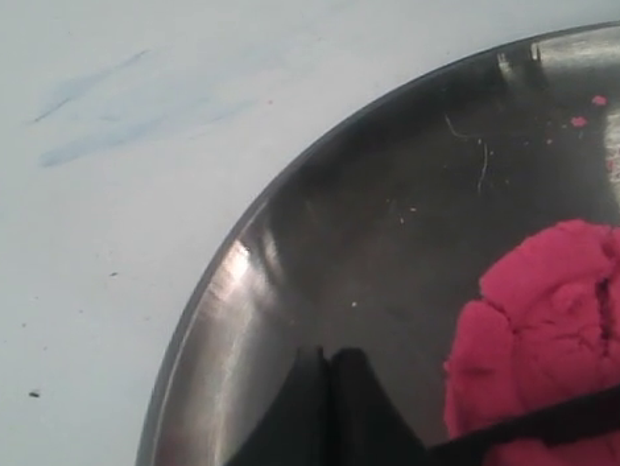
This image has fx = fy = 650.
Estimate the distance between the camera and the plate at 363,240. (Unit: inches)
7.2 in
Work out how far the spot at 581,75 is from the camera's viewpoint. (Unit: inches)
8.2 in
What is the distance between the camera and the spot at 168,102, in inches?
9.8 in
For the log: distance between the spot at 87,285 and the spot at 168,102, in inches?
3.3 in
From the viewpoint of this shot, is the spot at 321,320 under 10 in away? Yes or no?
Yes
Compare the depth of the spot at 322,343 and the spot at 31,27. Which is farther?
The spot at 31,27
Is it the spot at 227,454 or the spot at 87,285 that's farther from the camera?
The spot at 87,285
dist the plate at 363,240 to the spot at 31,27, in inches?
8.4 in
